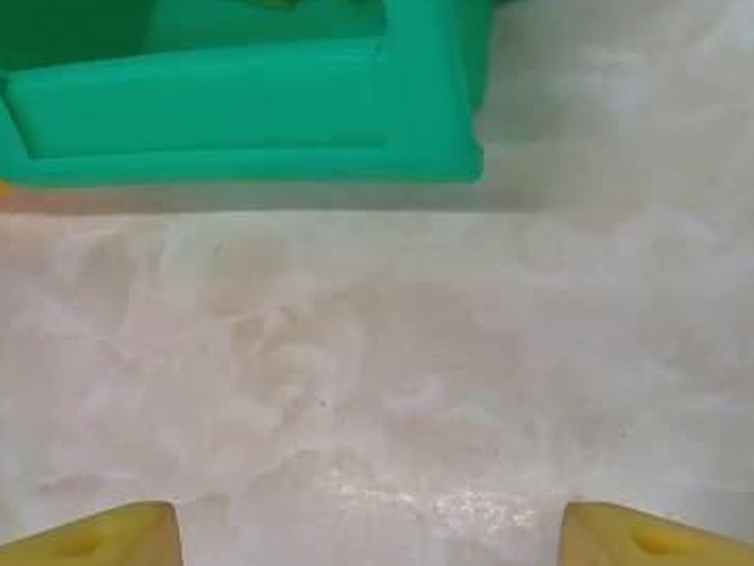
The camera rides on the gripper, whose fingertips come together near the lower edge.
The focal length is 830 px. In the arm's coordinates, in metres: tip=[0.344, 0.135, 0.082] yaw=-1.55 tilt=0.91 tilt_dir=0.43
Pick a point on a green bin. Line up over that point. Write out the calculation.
Green bin: pixel (218, 127)
Where the gripper would land: (545, 543)
Gap right in the image ≈ -0.049 m
Gap up in the image ≈ 0.078 m
Image right, in the arm's axes = (cos(yaw), sin(yaw)) = (cos(-1.55), sin(-1.55)) = (0.021, -1.000)
Image up, in the arm's axes = (-sin(yaw), cos(yaw)) = (1.000, 0.021)
Move = gap right × image right + gap up × image up = -0.049 × (0.021, -1.000) + 0.078 × (1.000, 0.021) = (0.077, 0.051) m
Goal = tip + move = (0.344, 0.135) + (0.077, 0.051) = (0.421, 0.186) m
Distance to move = √(0.077² + 0.051²) = 0.092 m
Lined up before moving (within 0.02 m)? 0.092 ≥ 0.02, so no
